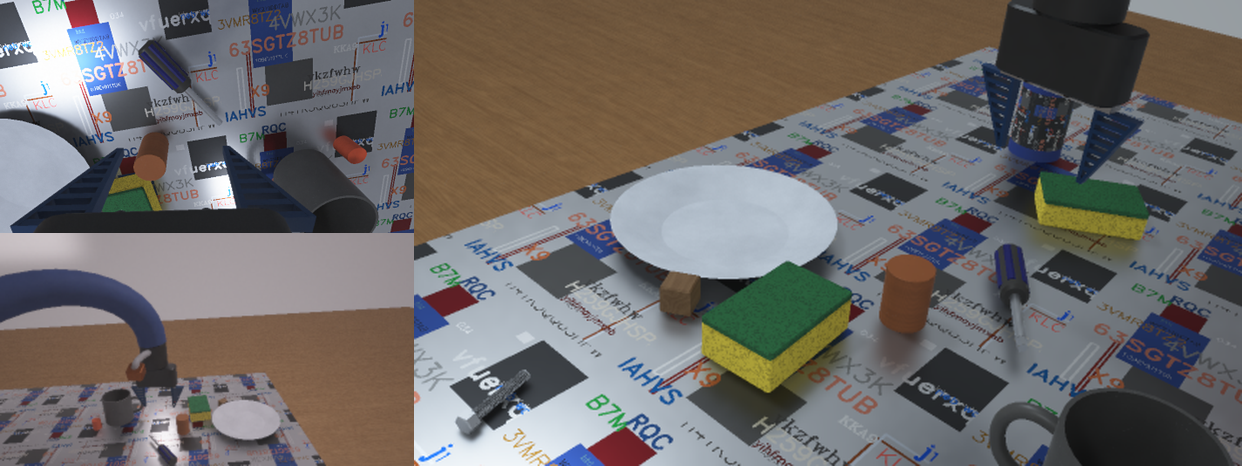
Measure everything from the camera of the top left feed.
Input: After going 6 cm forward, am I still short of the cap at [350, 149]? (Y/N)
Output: Y.
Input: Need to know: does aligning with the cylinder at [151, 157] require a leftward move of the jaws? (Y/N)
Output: Y.
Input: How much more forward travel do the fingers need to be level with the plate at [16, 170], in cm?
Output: I'd say 13.1 cm.
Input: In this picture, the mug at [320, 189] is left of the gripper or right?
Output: Going by the photo, right.
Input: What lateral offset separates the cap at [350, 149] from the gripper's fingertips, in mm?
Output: Looks like 229 mm right.
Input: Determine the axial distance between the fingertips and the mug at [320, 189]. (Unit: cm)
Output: Around 6.7 cm forward.
